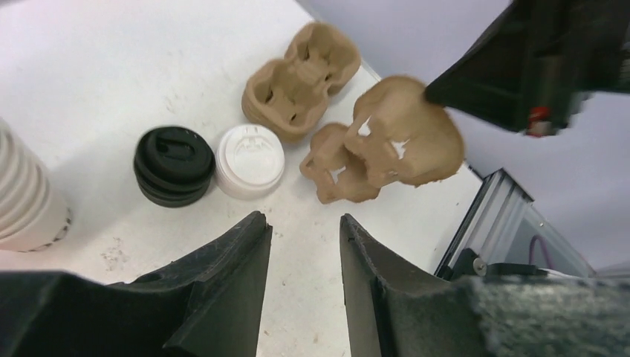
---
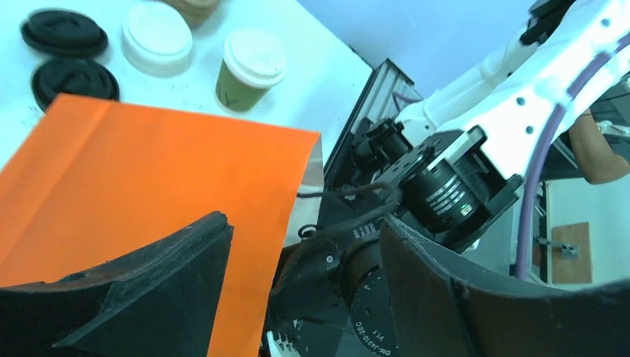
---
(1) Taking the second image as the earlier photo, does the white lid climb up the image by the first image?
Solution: No.
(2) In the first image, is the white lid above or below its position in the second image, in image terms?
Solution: Below.
